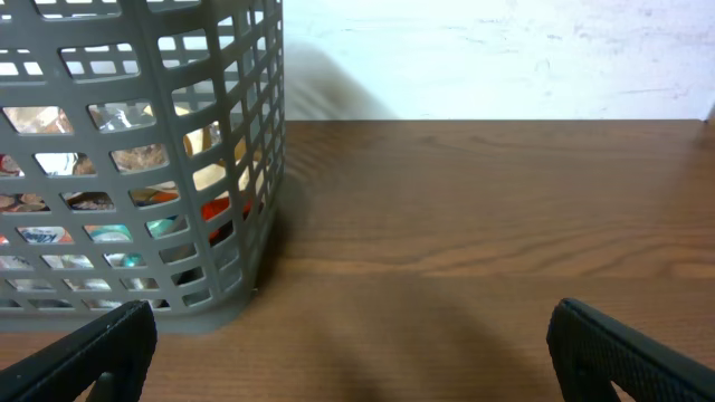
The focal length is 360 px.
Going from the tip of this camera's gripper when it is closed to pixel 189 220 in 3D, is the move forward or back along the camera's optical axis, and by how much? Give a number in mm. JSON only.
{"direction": "forward", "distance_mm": 111}

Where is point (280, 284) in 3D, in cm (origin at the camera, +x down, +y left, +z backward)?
(7.7, 6.6, -32.7)

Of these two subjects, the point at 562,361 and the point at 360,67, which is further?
the point at 360,67

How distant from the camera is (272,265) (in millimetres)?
347

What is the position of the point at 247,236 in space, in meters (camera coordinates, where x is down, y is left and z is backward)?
(0.028, 0.080, -0.271)

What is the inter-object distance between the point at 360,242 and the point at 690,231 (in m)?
0.34

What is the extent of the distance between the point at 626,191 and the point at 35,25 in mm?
541

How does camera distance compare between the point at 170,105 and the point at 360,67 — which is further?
the point at 360,67

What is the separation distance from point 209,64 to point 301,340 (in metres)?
0.21

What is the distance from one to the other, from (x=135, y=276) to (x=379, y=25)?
0.47 meters

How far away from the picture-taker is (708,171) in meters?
0.47

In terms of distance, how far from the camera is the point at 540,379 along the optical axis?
0.820 feet

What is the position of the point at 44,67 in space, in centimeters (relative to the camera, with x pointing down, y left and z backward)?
(-5.1, 11.9, -13.8)

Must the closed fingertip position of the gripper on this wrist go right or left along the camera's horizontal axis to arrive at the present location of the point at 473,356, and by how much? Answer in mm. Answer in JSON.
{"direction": "right", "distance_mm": 88}

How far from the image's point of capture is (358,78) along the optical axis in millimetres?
588

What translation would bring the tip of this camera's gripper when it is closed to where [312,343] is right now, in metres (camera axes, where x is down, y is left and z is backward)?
(0.076, 0.032, -0.183)

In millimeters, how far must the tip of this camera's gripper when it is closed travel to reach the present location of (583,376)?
53

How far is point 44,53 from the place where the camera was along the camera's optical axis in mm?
135

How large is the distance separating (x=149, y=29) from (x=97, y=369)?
0.13 meters

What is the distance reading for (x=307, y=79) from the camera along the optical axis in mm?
592

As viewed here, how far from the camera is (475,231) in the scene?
1.244ft

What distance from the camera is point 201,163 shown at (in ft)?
0.63

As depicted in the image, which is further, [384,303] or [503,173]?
[503,173]

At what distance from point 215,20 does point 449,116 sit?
1.676 ft

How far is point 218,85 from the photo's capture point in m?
0.18

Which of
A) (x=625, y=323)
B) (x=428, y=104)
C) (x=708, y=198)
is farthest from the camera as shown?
(x=428, y=104)

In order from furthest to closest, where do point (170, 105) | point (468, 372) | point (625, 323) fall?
point (625, 323) > point (468, 372) > point (170, 105)
